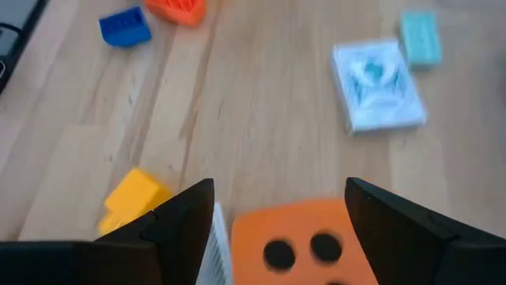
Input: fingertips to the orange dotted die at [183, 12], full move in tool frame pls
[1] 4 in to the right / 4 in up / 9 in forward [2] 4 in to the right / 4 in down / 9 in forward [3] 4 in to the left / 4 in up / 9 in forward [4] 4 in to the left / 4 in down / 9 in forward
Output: 3
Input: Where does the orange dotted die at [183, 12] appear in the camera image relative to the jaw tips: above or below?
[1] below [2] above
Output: 2
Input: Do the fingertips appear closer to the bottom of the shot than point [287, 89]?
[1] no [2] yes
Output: 2
